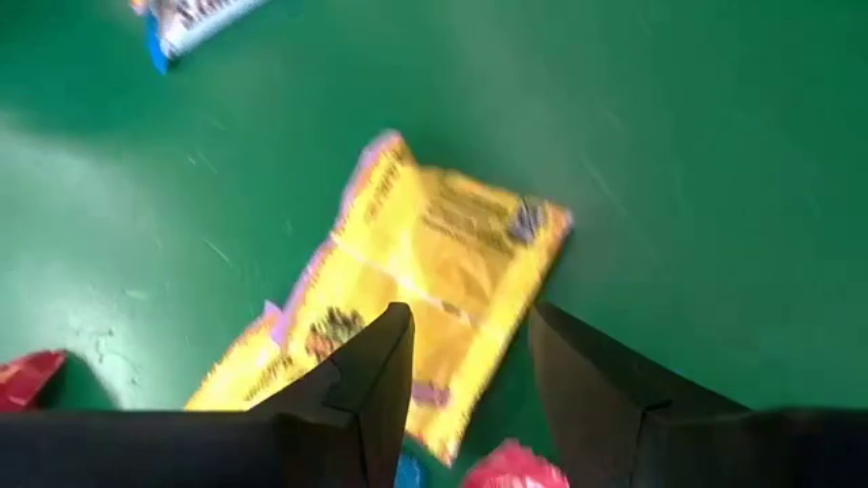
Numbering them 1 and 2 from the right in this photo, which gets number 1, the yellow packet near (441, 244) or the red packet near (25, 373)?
the yellow packet
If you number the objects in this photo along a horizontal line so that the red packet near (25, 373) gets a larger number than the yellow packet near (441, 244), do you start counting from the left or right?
right
